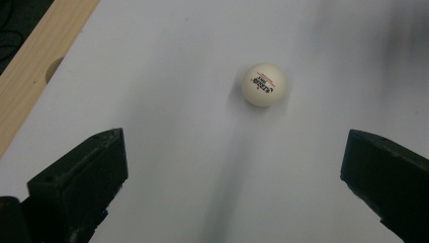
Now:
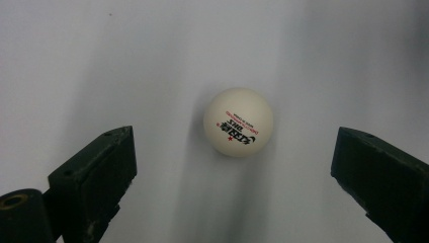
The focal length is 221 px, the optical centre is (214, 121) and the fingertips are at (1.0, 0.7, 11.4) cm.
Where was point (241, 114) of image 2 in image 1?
[266, 74]
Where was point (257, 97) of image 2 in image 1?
[277, 69]
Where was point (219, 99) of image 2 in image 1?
[253, 67]
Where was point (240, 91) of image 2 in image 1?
[266, 64]
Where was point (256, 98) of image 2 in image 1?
[276, 69]
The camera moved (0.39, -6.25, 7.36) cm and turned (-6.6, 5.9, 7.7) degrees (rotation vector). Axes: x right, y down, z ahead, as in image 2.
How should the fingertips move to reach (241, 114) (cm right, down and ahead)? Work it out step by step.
In image 1: (266, 74)
Lens distortion: small
With the camera's turn undone = (266, 74) rotated by (6.6, -5.9, -7.7) degrees = (235, 43)
Parallax in y = 43 − 114 = -71 px
Pixels from centre = 43 − 121 = -78 px
Depth = (focal length × move down − pixels from centre × move ahead) ÷ parallax = (221 × (-6.25) − (-78) × 7.36) ÷ (-71) = (-1381.25 − (-574.08)) ÷ (-71) = -807.17 ÷ (-71) = 11.4 cm
Right of the camera = (x − centre x) × depth ÷ focal length = (241 − 214) × 11.4 ÷ 221 = 1.4 cm
Down from the camera = (y − centre y) × depth ÷ focal length = (114 − 121) × 11.4 ÷ 221 = -0.4 cm
From the fingertips = (right, down, depth) − fingertips = (1.4, -0.4, 11.4) − (1.0, 0.7, 11.4) = (0.4, -1.1, 0.0) cm
Is that point where the fingertips would close? maybe
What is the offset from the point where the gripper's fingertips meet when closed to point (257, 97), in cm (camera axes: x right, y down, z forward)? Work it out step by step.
In image 1: (277, 69)
Lens distortion: small
With the camera's turn undone = (277, 69) rotated by (6.6, -5.9, -7.7) degrees = (246, 36)
Parallax in y = 36 − 97 = -61 px
Pixels from centre = 36 − 121 = -85 px
Depth = (focal length × move down − pixels from centre × move ahead) ÷ parallax = (221 × (-6.25) − (-85) × 7.36) ÷ (-61) = (-1381.25 − (-625.6)) ÷ (-61) = -755.65 ÷ (-61) = 12.4 cm
Right of the camera = (x − centre x) × depth ÷ focal length = (257 − 214) × 12.4 ÷ 221 = 2.4 cm
Down from the camera = (y − centre y) × depth ÷ focal length = (97 − 121) × 12.4 ÷ 221 = -1.3 cm
From the fingertips = (right, down, depth) − fingertips = (2.4, -1.3, 12.4) − (1.0, 0.7, 11.4) = (1.4, -2.0, 1.0) cm
Is that point where the fingertips would close? no
